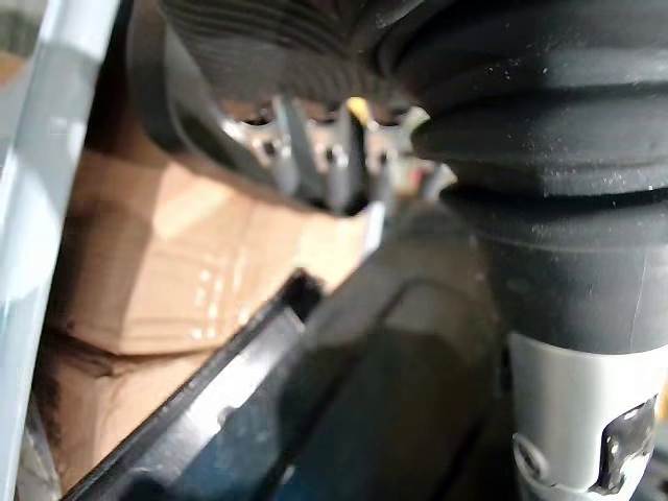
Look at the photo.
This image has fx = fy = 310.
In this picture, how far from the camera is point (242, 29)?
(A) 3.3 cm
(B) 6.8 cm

B

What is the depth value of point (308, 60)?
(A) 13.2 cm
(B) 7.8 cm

B

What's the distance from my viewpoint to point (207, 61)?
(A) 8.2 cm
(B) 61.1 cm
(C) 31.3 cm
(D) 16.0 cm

A

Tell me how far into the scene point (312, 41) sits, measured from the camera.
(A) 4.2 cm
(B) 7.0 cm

B

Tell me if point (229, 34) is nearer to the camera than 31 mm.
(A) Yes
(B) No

B

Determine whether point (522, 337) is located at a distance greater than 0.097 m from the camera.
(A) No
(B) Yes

A

